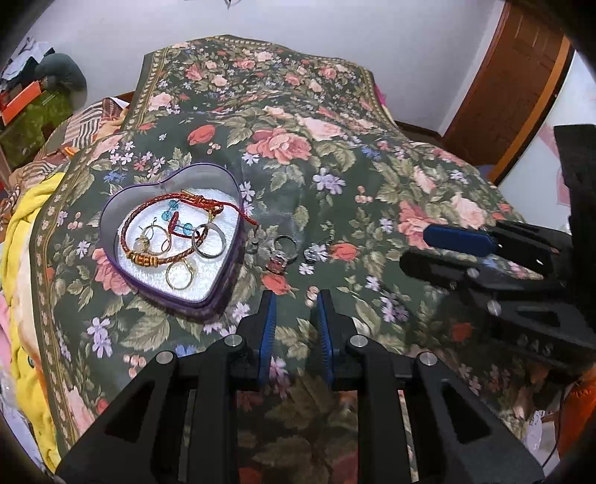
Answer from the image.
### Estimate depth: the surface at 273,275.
Approximately 15.3 cm.

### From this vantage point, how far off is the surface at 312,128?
It's 23.8 cm away.

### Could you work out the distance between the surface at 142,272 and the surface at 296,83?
Close to 57.6 cm.

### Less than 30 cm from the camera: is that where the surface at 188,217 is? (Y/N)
Y

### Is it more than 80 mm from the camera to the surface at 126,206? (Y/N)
Y

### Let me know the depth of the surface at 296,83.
Somewhere near 49.1 cm.

